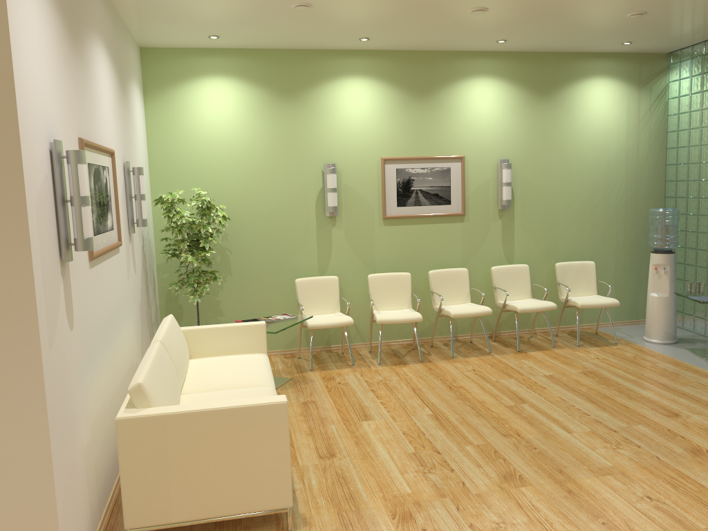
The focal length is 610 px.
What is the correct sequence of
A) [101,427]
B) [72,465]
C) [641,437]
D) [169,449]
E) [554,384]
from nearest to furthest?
[72,465] → [169,449] → [101,427] → [641,437] → [554,384]

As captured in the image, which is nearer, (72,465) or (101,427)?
(72,465)

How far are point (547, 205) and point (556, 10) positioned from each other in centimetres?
256

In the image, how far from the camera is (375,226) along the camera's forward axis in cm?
701

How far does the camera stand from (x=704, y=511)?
3.41 m

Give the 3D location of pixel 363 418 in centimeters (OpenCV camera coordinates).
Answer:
(8, 124, 495)

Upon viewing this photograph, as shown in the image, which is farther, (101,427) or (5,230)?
(101,427)

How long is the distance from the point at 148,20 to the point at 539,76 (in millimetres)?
4380

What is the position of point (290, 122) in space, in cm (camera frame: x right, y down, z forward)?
(-69, -156, 668)

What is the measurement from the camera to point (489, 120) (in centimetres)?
713

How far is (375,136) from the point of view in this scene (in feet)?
22.6

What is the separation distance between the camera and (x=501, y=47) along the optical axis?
270 inches

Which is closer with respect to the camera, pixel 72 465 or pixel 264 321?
pixel 72 465

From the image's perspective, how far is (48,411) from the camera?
8.58 ft

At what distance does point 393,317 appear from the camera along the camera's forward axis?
639 centimetres

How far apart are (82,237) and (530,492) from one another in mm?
2893

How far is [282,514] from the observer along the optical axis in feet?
11.6

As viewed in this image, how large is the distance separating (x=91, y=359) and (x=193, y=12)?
316 centimetres

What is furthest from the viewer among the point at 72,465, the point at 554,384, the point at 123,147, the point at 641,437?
the point at 554,384

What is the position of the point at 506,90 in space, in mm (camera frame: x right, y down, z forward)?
(1773, -2038, 7130)

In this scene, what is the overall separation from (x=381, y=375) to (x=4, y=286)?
4.07 m

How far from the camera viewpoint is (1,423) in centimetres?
258

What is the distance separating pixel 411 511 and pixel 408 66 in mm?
4960
